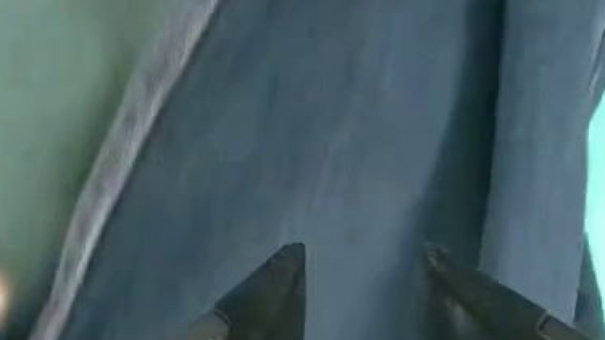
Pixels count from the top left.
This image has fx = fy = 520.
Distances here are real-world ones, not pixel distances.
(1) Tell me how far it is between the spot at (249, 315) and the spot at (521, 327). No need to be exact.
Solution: Just about 4 centimeters.
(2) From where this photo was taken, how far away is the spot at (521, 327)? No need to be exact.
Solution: 7 centimeters or so.
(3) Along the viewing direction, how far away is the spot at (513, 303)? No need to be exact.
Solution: That's 8 centimeters.
